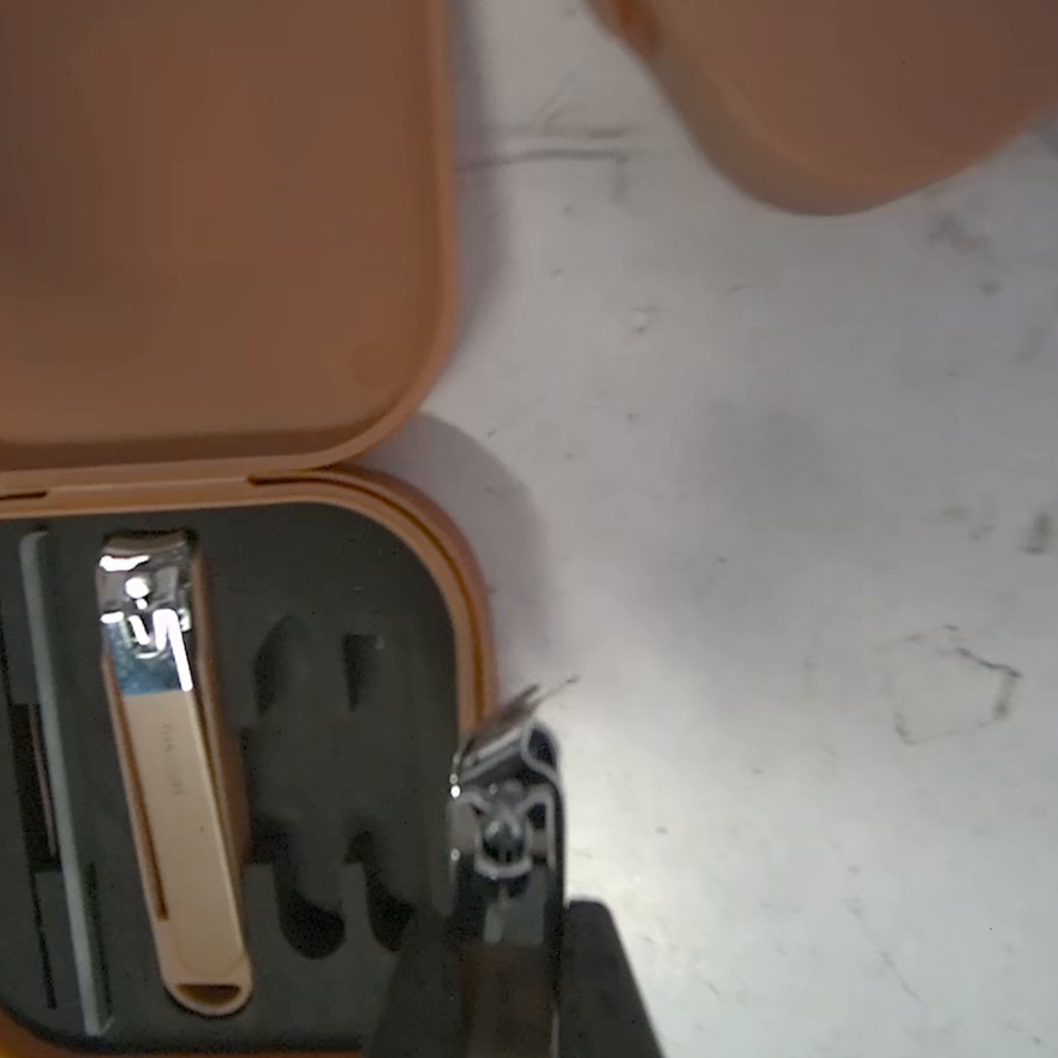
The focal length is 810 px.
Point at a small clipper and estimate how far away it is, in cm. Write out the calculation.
Location: (184, 796)
Endpoints: (137, 537), (222, 1015)
Size in the image = √((222 - 137)² + (1015 - 537)²) = 485 px
Real size ≈ 8.8 cm
Distance from the camera = focal length · real size / size in the image = 810 · 8.8 / 485 = 14.7 cm
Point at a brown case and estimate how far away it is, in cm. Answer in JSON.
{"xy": [144, 85], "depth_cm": 14.0}
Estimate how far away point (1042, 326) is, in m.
0.139
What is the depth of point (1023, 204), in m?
0.137
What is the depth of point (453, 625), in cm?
13.9
